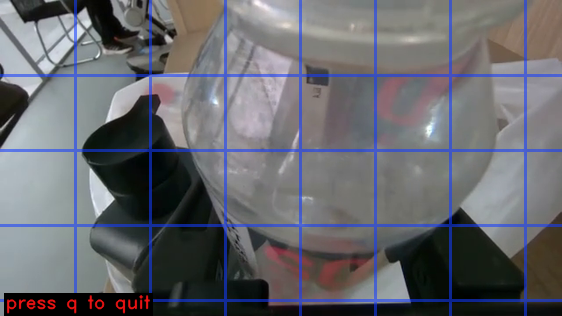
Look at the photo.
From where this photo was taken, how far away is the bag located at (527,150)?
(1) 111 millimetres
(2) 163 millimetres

(2) 163 millimetres

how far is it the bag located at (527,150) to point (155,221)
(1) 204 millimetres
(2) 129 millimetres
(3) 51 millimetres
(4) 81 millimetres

(1) 204 millimetres

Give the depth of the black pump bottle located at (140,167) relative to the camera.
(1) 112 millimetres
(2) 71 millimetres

(1) 112 millimetres

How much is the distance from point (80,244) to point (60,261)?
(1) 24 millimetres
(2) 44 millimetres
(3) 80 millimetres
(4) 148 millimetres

(3) 80 millimetres

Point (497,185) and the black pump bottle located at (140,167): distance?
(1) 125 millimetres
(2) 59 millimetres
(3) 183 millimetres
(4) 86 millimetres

(3) 183 millimetres

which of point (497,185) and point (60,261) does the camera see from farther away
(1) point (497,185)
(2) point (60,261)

(2) point (60,261)

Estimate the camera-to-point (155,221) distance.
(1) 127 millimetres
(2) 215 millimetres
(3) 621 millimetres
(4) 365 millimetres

(1) 127 millimetres

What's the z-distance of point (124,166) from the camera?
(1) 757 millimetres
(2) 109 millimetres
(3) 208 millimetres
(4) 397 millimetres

(2) 109 millimetres

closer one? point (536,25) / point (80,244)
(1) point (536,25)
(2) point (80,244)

(1) point (536,25)

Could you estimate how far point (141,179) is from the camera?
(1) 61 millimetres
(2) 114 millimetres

(2) 114 millimetres

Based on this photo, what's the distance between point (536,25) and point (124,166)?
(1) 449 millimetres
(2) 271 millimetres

(1) 449 millimetres

